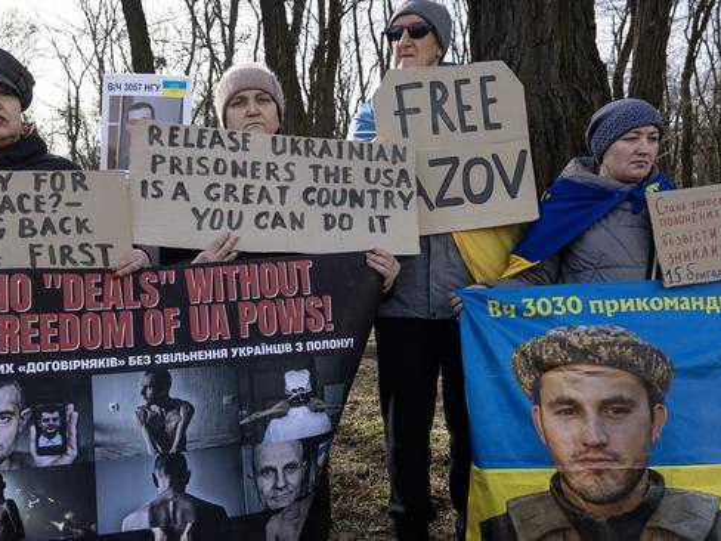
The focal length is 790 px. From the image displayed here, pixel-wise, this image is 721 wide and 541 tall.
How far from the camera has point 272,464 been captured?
9.54 feet

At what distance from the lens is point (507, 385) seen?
3.13 m

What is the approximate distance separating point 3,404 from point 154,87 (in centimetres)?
194

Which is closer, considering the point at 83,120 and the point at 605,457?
the point at 605,457

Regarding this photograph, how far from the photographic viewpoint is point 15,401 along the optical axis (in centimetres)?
269

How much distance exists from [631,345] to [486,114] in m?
1.08

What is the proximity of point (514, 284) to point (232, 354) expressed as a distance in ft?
3.85

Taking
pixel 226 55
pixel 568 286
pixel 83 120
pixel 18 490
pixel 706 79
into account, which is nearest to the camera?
pixel 18 490

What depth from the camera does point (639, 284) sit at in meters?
3.21

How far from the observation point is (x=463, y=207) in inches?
128

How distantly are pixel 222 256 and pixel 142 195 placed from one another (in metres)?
0.37

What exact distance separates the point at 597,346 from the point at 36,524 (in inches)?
85.3

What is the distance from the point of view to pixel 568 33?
459 cm

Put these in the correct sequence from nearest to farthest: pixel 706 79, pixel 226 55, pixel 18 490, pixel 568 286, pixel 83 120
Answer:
pixel 18 490 → pixel 568 286 → pixel 226 55 → pixel 706 79 → pixel 83 120

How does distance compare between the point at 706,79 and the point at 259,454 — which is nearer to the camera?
the point at 259,454

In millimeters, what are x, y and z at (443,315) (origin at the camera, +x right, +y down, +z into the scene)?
(339, 184, 3261)

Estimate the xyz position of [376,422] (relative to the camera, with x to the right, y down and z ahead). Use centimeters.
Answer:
(12, 116, 607)

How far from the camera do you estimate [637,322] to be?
3167 mm

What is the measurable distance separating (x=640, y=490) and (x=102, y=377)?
202cm

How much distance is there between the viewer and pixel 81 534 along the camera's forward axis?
2.72m

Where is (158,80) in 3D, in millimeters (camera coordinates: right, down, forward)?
(-1038, -978, 4030)

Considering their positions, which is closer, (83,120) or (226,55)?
(226,55)

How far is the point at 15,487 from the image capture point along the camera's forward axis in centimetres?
269
